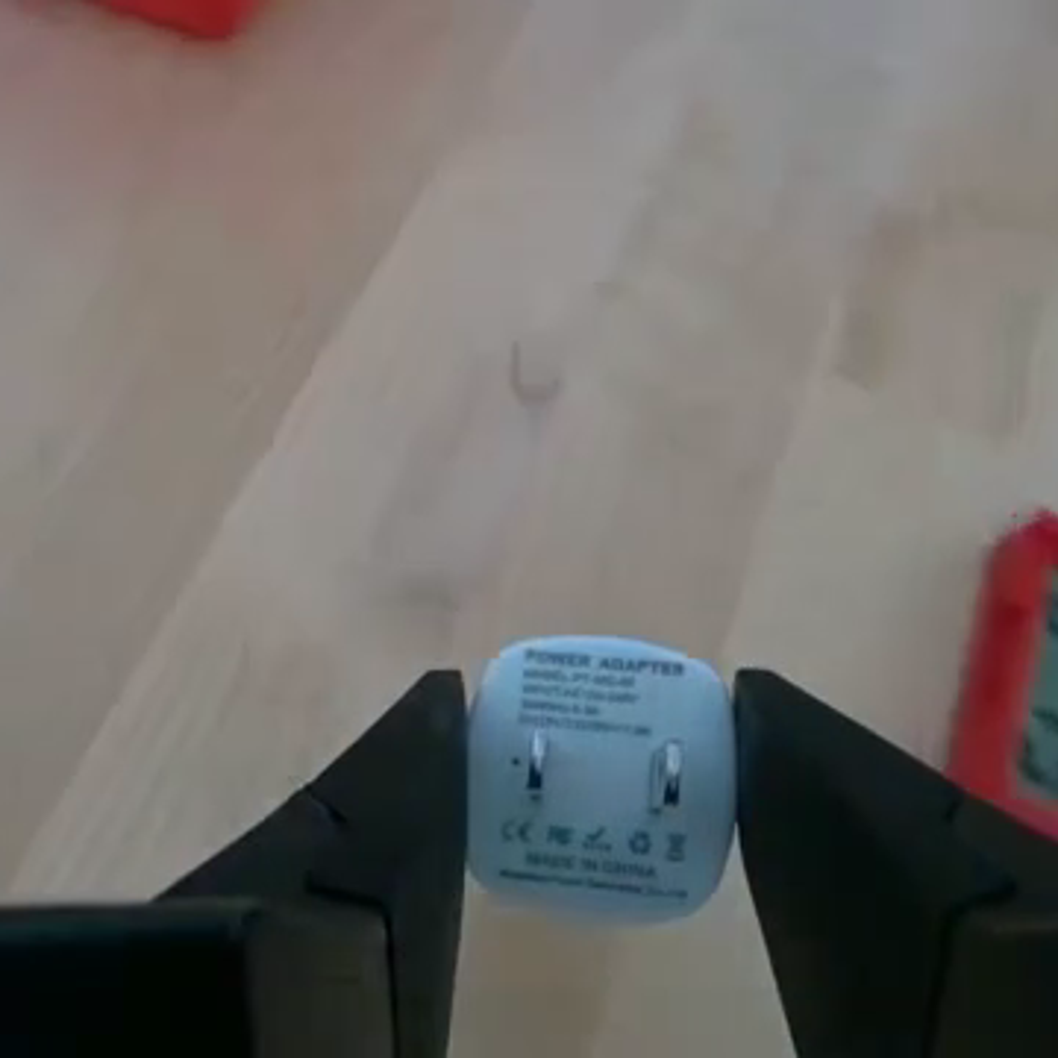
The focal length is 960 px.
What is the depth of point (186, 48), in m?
0.223
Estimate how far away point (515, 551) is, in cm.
18.1
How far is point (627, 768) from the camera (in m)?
0.097
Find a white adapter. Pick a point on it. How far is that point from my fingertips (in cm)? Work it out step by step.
Where the fingertips would meet: at (596, 705), depth: about 11.0 cm
White adapter: at (601, 774), depth: about 9.8 cm
Ahead = object depth - fingertip depth = 9.8 - 11.0 = -1.2 cm
Right of the fingertips: about -0.1 cm
Down from the fingertips: about 0.5 cm
Total distance = sqrt(ahead^2 + right^2 + down^2) = sqrt((-1.2)^2 + (-0.1)^2 + 0.5^2) = 1.3 cm
